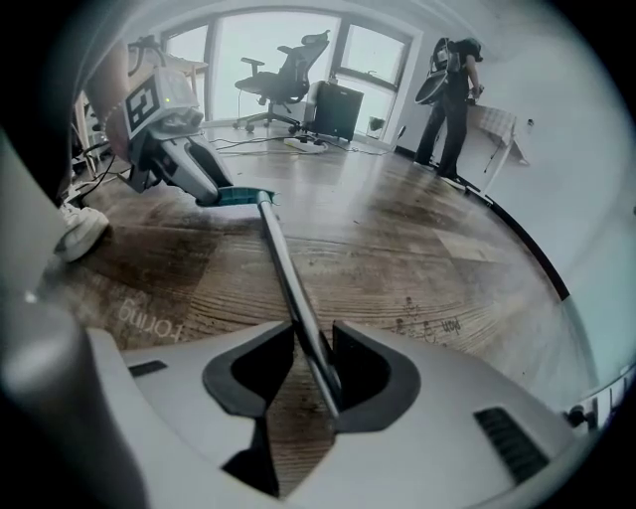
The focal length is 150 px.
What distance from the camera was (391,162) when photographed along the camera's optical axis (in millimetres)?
860

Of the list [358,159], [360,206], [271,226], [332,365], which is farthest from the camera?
[358,159]

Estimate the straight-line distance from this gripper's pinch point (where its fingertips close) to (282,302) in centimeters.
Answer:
4.1

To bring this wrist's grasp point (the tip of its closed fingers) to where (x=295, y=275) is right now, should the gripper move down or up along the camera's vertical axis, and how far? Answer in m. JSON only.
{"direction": "up", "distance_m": 0.030}

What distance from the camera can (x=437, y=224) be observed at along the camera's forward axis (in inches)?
13.07

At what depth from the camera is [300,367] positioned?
10.1 cm

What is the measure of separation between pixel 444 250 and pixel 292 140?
2.513 feet

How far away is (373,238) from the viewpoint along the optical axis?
0.764 feet

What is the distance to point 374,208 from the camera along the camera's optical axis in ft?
1.012

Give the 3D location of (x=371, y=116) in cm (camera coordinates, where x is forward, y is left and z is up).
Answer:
(158.1, -73.7, 182.4)

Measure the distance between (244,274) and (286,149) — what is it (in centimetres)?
63.8

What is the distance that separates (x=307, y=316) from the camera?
0.108 metres

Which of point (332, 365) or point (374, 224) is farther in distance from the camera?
point (374, 224)

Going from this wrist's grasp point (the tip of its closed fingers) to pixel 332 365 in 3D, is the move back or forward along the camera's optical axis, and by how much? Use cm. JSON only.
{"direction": "back", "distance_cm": 1.9}

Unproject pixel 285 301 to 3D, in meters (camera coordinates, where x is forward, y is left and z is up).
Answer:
(0.138, 0.031, -0.050)

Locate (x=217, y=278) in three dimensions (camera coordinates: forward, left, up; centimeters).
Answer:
(13.9, 10.6, -3.1)

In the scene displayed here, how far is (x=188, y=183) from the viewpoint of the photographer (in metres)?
0.137

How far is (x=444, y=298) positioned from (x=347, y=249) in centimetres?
16.2

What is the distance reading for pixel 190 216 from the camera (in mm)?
194

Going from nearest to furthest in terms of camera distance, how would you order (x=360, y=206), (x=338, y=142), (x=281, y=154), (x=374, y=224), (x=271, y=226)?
(x=271, y=226)
(x=374, y=224)
(x=360, y=206)
(x=281, y=154)
(x=338, y=142)

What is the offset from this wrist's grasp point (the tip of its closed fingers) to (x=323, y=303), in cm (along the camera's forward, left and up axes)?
(3.8, -1.3, -0.2)

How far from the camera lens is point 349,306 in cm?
14.7

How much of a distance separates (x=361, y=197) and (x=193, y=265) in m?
0.344

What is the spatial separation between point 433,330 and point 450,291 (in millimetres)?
87

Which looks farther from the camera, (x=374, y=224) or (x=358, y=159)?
(x=358, y=159)

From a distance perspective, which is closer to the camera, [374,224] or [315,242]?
[315,242]

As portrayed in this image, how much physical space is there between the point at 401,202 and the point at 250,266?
1.330 ft
